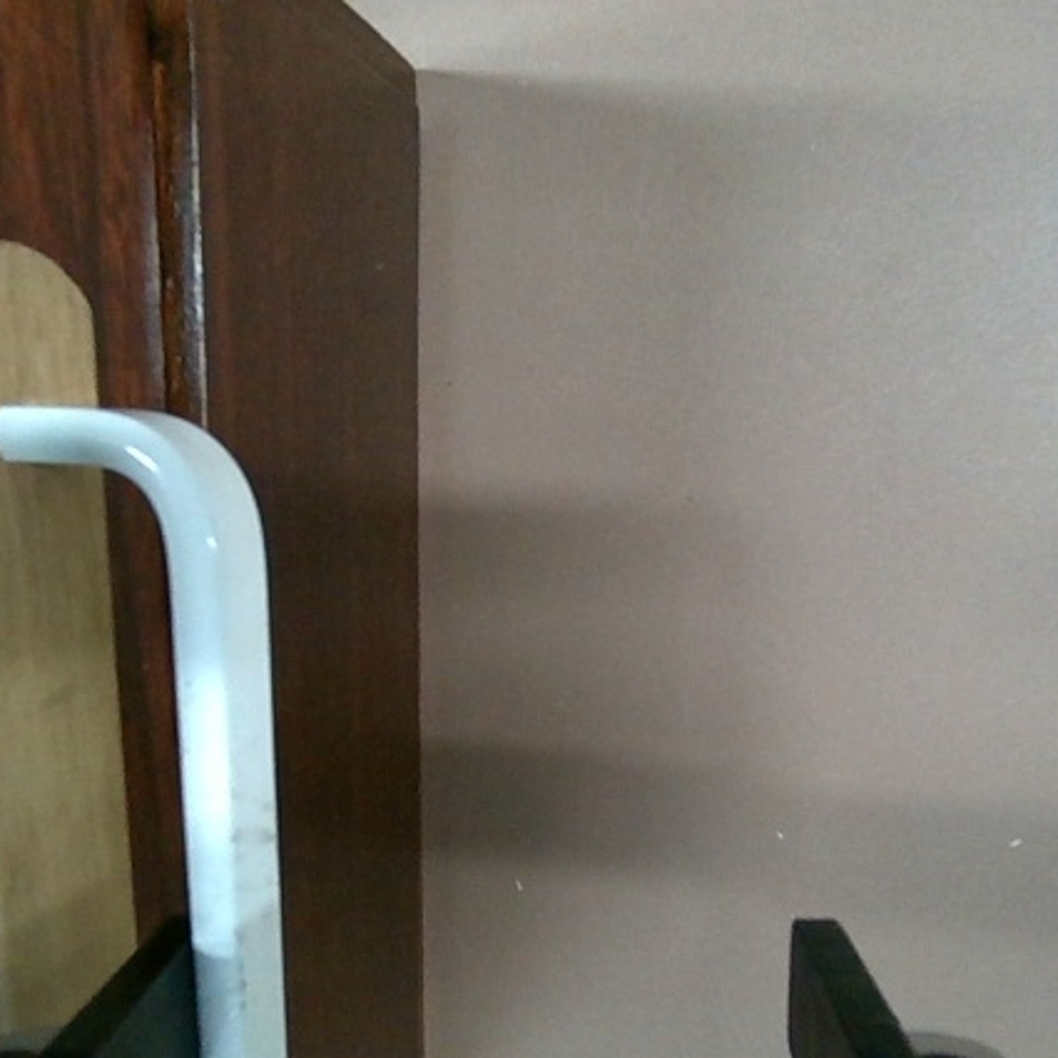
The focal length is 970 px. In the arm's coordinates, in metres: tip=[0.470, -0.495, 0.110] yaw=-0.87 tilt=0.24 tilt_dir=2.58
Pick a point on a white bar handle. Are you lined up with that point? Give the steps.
White bar handle: pixel (197, 491)
Spot straight below the gripper: (627, 754)
Error right in the picture ~ -0.026 m
Error up in the picture ~ 0.084 m
Picture right, in the arm's axes = (cos(yaw), sin(yaw)) = (cos(-0.87), sin(-0.87)) = (0.645, -0.764)
Picture up, in the arm's axes = (-sin(yaw), cos(yaw)) = (0.764, 0.645)
Move = error right * picture right + error up * picture up = -0.026 * (0.645, -0.764) + 0.084 * (0.764, 0.645) = (0.047, 0.074) m
Target = tip + move = (0.470, -0.495) + (0.047, 0.074) = (0.517, -0.421) m
Distance to move = sqrt(0.047**2 + 0.074**2) = 0.088 m
Lined up (within 0.02 m)? 0.088 >= 0.02, so no
